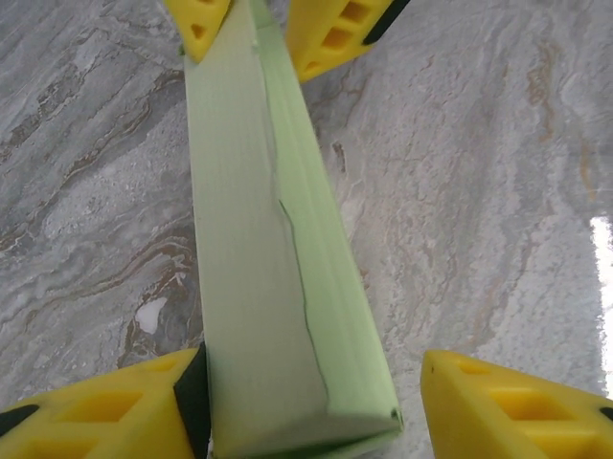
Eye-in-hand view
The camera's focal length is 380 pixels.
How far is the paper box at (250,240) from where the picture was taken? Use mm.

The paper box at (250,240) lies at roughly 98 mm from the camera.

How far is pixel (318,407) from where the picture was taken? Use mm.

Pixel (318,407) lies at roughly 76 mm from the camera.

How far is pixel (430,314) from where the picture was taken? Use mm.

Pixel (430,314) lies at roughly 182 mm from the camera.

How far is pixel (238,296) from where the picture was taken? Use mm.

Pixel (238,296) lies at roughly 92 mm from the camera.

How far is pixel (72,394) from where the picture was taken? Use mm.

Pixel (72,394) lies at roughly 67 mm from the camera.

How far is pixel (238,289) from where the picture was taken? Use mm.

Pixel (238,289) lies at roughly 94 mm from the camera.

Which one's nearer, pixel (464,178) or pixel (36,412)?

For pixel (464,178) versus pixel (36,412), closer to the camera is pixel (36,412).

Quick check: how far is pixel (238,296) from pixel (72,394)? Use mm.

From pixel (238,296) to pixel (72,394) it is 38 mm.

